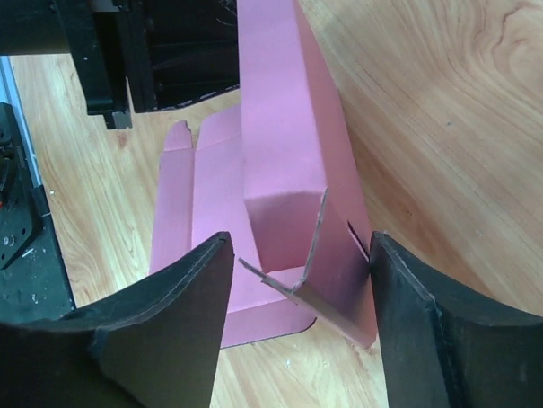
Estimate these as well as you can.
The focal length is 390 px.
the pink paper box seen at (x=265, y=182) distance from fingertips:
4 centimeters
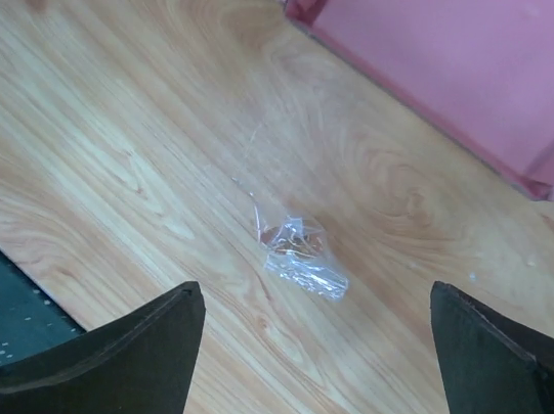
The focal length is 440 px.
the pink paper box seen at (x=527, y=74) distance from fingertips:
13 centimeters
